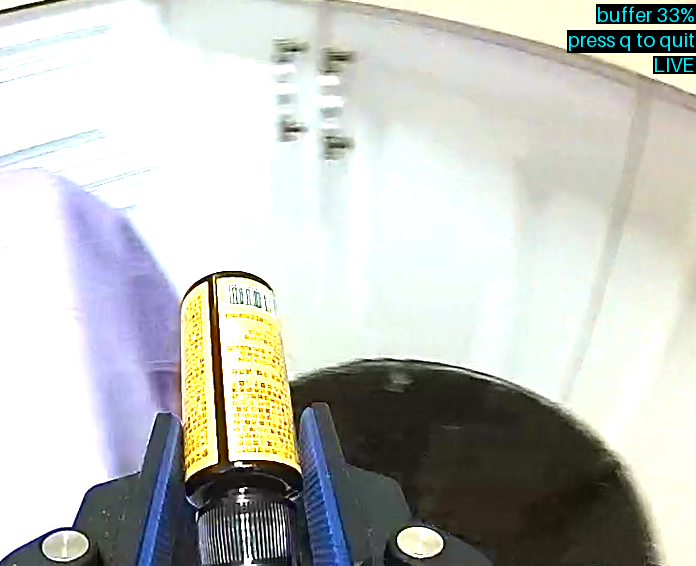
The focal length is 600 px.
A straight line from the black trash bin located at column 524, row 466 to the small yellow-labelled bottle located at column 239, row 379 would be 30 cm long.
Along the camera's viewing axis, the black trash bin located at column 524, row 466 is 36 cm out.
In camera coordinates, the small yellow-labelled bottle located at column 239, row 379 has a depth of 12 cm.
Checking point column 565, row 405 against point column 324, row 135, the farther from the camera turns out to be point column 324, row 135.
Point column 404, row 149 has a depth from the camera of 56 cm.
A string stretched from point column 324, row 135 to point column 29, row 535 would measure 50 cm.
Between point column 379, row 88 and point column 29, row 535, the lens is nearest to point column 29, row 535.
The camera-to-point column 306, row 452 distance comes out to 11 cm.
